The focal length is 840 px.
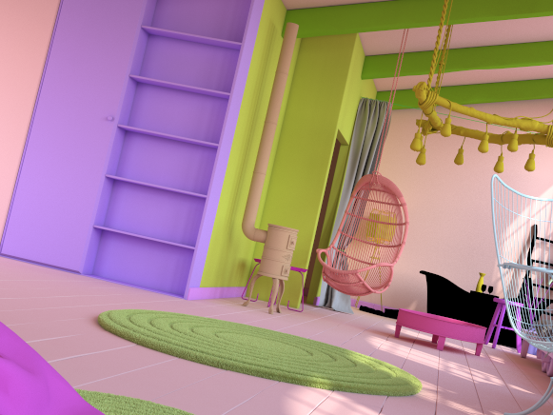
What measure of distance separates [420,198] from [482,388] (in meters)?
7.18

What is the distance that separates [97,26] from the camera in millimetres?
7857

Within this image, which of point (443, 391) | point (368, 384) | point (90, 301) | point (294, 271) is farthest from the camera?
point (294, 271)

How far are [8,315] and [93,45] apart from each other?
410 cm

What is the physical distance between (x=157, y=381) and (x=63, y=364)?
0.37 meters

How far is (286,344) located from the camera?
5.26 metres

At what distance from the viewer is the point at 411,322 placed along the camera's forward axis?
26.5 feet

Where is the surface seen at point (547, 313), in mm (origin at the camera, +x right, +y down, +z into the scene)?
(3817, 1494, 11759)

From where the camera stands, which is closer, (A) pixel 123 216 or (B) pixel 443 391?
(B) pixel 443 391

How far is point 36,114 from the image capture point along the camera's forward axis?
7892 mm

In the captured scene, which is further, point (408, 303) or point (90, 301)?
point (408, 303)

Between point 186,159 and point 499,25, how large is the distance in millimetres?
4143

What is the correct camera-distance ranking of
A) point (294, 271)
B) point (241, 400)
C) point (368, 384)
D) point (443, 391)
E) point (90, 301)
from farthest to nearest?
point (294, 271) > point (90, 301) > point (443, 391) > point (368, 384) > point (241, 400)

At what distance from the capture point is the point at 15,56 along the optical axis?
8.01m

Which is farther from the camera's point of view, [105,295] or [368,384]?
[105,295]

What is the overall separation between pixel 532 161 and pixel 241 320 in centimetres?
325

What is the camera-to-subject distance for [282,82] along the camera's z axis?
827 cm

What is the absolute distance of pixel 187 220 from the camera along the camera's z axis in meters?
7.79

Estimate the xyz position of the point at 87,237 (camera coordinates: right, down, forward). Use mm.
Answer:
(-1702, 268, 7692)

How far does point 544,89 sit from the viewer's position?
1217 cm

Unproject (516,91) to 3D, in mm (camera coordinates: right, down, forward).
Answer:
(3531, -1702, 12247)

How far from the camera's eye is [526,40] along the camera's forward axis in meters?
10.2

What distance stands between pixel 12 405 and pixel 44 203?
6.81 metres
